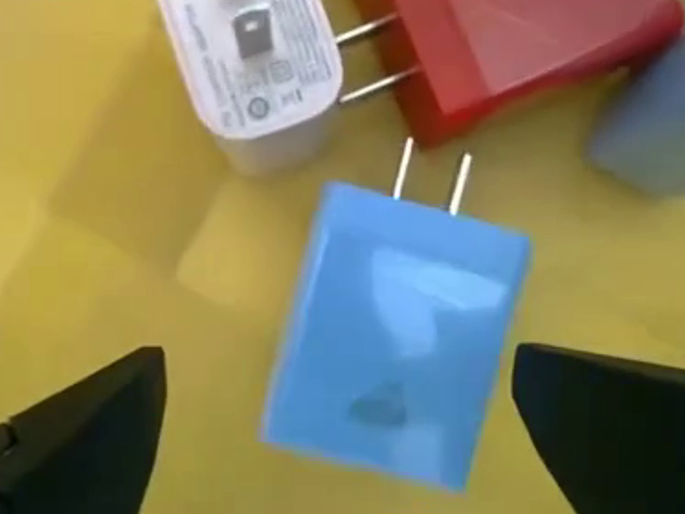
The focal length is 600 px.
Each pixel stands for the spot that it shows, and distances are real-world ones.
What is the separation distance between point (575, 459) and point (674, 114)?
7.1cm

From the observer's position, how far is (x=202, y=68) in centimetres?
10.5

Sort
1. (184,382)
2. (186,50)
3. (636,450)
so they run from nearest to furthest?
(636,450)
(186,50)
(184,382)

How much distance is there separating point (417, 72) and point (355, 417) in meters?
0.07

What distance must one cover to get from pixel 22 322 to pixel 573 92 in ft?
0.49

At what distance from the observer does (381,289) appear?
0.12 metres

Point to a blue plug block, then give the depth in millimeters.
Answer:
[395,340], 120 millimeters

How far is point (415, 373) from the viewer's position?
0.12m

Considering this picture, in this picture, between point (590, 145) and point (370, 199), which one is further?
point (590, 145)

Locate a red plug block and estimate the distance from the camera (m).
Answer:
(526,21), 0.126 m

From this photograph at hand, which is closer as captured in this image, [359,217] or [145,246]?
[359,217]

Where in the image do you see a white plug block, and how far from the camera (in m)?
(241, 50), 0.105 m

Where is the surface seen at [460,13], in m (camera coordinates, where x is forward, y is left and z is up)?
(0.125, -0.024, 0.050)

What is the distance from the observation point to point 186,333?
5.71 inches

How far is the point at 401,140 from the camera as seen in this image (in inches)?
5.95

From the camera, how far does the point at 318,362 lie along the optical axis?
118mm

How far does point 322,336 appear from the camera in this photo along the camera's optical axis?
0.12m

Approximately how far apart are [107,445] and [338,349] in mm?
52

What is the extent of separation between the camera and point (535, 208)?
15.3 cm

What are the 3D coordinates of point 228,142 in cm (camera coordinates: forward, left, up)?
(10.9, 2.1, 2.1)
